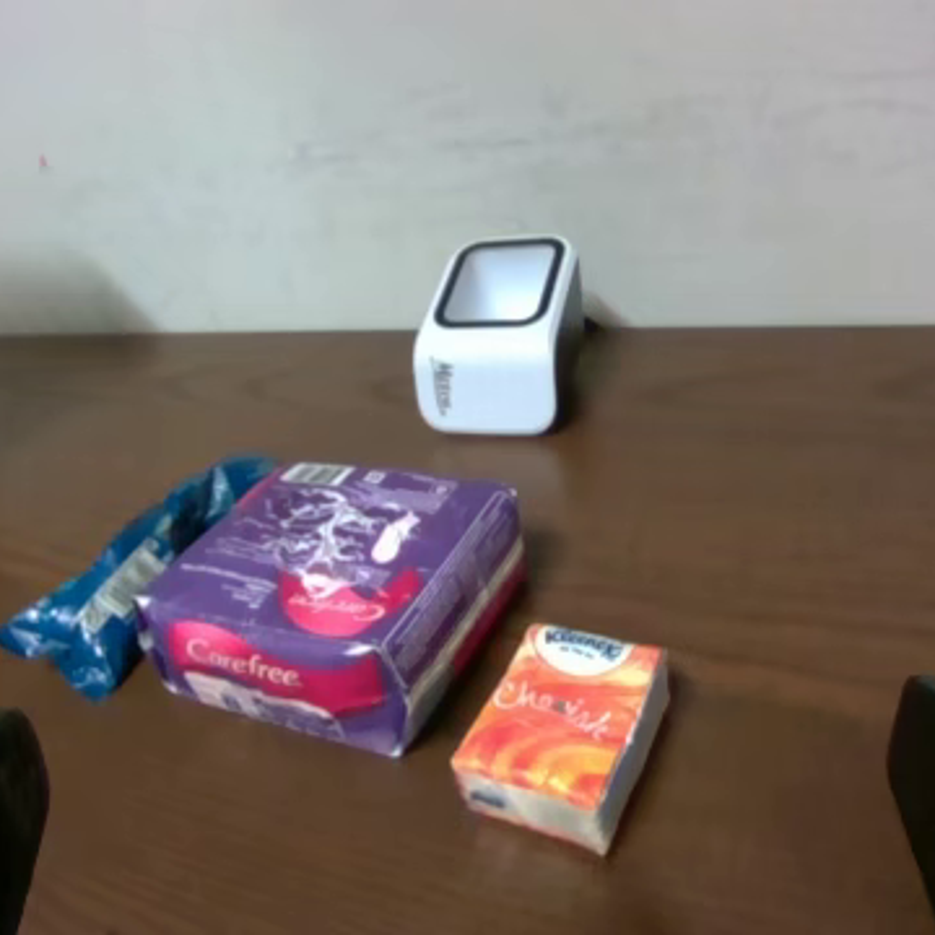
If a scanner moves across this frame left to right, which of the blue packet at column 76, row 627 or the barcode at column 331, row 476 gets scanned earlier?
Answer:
the blue packet
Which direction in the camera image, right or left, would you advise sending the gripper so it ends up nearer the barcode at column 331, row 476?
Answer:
left
